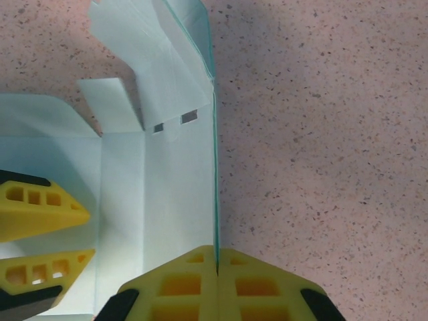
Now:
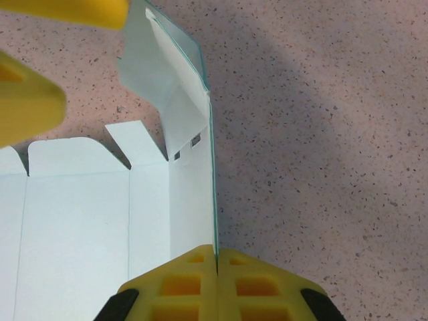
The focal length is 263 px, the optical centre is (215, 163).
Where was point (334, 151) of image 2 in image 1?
[241, 57]
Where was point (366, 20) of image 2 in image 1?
out of view
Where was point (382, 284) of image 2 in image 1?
[323, 180]
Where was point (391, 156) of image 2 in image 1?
[302, 44]
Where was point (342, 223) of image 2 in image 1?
[268, 132]
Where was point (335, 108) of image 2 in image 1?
[229, 6]
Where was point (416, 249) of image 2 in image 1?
[348, 134]
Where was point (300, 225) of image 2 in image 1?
[226, 149]
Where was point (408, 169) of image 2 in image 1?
[322, 54]
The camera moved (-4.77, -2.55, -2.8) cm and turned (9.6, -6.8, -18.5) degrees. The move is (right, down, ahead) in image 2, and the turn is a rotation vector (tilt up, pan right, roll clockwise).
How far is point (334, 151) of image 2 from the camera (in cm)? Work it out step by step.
Same point in image 1: (241, 57)
Lens distortion: small
Corrected for the turn = (241, 57) rotated by (-9.6, 6.8, 18.5) degrees = (295, 121)
Parallax in x = 295 - 334 = -39 px
Pixels from centre = 295 - 215 = 80 px
Depth = (focal length * move right - pixels from centre * move ahead) / parallax = (263 * (-4.77) - 80 * (-2.8)) / (-39) = (-1254.51 - (-224)) / (-39) = -1030.51 / (-39) = 26.4 cm
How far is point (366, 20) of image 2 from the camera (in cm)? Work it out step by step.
Same point in image 1: out of view, so can't triangulate
Depth by eye ≈ 29.0 cm
